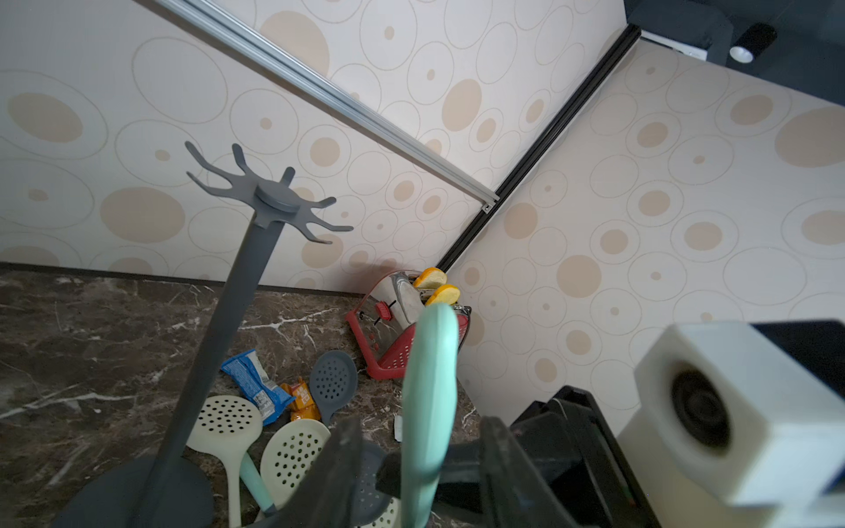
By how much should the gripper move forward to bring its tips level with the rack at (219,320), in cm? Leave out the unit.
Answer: 11.2
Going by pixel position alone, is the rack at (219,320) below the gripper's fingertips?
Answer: no
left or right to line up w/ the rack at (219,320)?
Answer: left
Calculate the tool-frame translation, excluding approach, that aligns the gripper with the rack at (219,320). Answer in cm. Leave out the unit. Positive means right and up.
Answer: -14.5, -4.4
